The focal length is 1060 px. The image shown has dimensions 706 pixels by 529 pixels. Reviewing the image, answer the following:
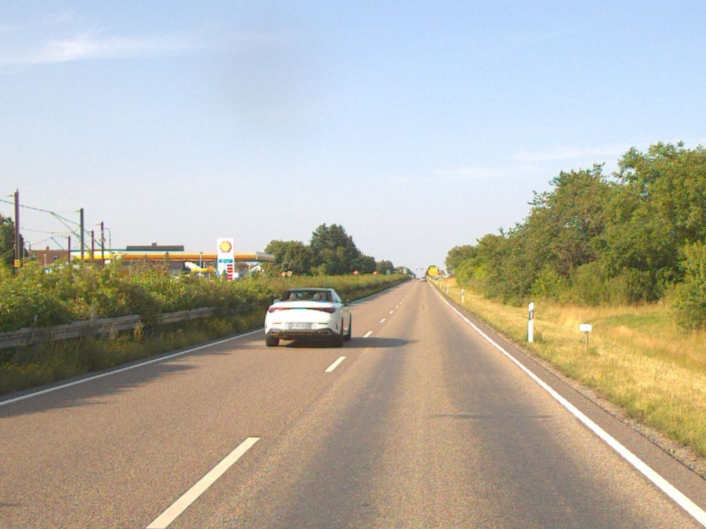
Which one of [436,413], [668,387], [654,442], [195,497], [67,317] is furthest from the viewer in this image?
[67,317]

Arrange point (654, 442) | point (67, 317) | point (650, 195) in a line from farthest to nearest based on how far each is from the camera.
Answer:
1. point (650, 195)
2. point (67, 317)
3. point (654, 442)

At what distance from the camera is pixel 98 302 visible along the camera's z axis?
71.8ft

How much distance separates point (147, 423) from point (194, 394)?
322 cm

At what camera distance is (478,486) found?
812 cm

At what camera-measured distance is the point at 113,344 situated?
2048cm

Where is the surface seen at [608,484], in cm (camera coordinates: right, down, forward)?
(196, 162, 801)

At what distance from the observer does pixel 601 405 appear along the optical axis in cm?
1357

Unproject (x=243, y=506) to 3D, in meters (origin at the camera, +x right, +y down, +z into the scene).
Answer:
(-0.75, 1.59, 7.39)

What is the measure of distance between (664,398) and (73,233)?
6884cm

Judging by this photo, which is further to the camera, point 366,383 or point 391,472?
point 366,383

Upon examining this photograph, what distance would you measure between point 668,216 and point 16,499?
222 feet

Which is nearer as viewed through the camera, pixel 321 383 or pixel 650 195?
pixel 321 383

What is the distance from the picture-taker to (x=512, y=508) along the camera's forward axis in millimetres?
7207

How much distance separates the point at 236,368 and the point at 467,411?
23.9 ft

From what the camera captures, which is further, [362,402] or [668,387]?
[668,387]

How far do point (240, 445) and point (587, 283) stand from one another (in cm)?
5592

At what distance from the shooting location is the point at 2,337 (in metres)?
16.7

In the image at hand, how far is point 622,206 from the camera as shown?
233 ft

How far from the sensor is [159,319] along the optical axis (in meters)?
25.5

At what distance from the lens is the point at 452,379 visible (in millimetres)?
17355

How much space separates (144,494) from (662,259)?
63.4 m

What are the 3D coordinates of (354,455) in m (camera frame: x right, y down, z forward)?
(0.01, 1.63, 9.53)
